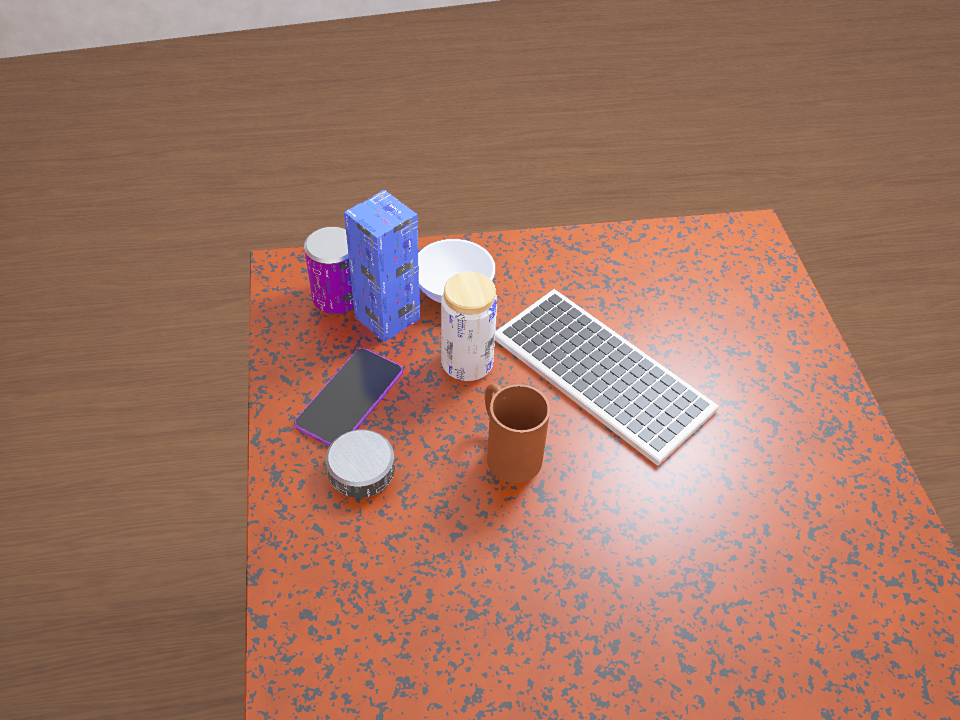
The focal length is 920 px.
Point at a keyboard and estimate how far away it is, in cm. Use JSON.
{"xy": [606, 375], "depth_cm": 125.7}
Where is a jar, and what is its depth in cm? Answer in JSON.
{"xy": [468, 325], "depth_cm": 117.1}
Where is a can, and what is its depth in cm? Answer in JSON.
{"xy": [329, 270], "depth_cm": 126.4}
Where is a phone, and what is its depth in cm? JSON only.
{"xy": [348, 396], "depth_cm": 123.1}
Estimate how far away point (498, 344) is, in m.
1.310
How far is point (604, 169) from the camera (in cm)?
288.9
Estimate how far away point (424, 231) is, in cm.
267.8
